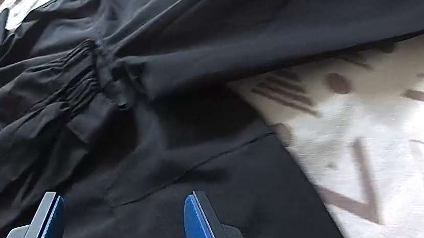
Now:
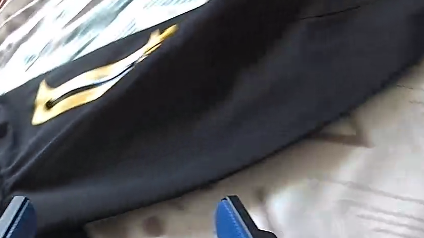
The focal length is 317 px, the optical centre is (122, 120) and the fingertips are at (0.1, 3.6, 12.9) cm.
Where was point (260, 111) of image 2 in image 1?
out of view
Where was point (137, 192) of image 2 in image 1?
[307, 46]
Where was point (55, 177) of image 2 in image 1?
[183, 38]
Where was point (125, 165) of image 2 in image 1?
[282, 22]
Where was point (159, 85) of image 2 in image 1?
out of view
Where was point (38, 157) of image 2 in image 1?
[154, 21]
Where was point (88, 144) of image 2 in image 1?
[226, 5]
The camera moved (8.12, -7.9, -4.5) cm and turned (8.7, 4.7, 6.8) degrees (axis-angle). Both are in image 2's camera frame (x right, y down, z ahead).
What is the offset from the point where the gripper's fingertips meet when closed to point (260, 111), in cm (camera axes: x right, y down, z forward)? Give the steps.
In image 1: out of view, so can't triangulate
Depth by eye ~ 19.0 cm
Right of the camera ~ 8.8 cm
Down from the camera ~ -0.6 cm
From the fingertips = (right, down, depth) - fingertips = (8.8, -0.6, 19.0) - (0.1, 3.6, 12.9) = (8.7, -4.2, 6.1) cm
Is that point where the fingertips would close? no
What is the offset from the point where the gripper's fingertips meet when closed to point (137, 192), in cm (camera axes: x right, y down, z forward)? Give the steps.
In image 1: (307, 46)
Lens distortion: too large to triangulate
Depth by eye ~ 20.5 cm
Right of the camera = (x - centre x) * depth / focal length = (137 - 122) * 20.5 / 317 = 1.0 cm
Down from the camera = (y - centre y) * depth / focal length = (192 - 120) * 20.5 / 317 = 4.7 cm
From the fingertips = (right, down, depth) - fingertips = (1.0, 4.7, 20.5) - (0.1, 3.6, 12.9) = (0.9, 1.1, 7.6) cm
Is that point where the fingertips would close? no
